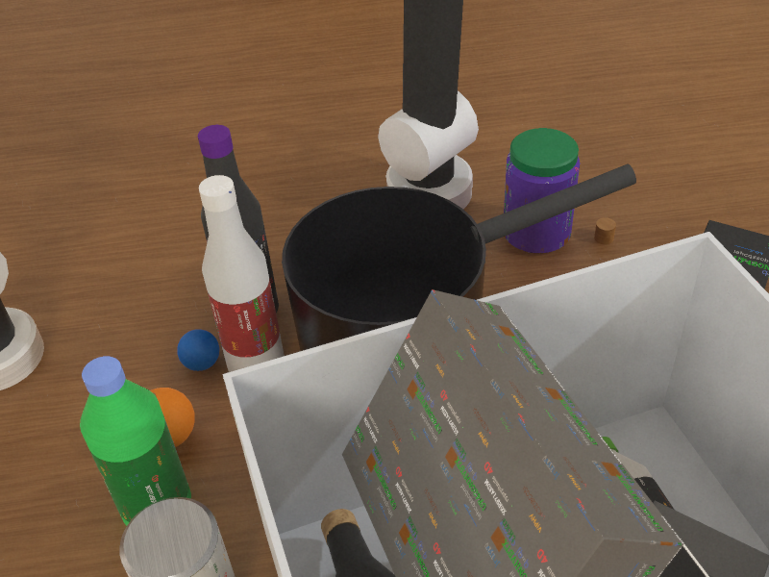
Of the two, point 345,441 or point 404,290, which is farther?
point 404,290

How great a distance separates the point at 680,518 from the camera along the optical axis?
2.200 ft

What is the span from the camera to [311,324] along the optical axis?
2.830 feet

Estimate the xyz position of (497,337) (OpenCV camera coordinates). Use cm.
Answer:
(7.6, 3.3, 61.1)

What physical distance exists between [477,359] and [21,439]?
0.534 metres

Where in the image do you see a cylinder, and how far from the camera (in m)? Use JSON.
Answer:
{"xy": [605, 231], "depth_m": 1.037}

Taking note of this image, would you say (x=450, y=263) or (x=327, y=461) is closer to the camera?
(x=327, y=461)

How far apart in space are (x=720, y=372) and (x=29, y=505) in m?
0.627

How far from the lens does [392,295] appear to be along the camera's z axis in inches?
39.48

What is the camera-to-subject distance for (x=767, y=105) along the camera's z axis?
1.232 m

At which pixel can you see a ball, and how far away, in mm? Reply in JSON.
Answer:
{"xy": [198, 350], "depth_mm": 915}

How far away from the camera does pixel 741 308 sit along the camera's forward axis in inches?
27.90

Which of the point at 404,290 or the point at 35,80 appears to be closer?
the point at 404,290

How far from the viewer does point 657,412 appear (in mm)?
874

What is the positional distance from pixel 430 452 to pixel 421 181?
1.766 feet

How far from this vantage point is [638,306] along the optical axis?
757 millimetres

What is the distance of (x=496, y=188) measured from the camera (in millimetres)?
1134

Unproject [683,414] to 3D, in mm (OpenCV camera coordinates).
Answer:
(278, 117, 844)

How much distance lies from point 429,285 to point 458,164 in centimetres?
18.4
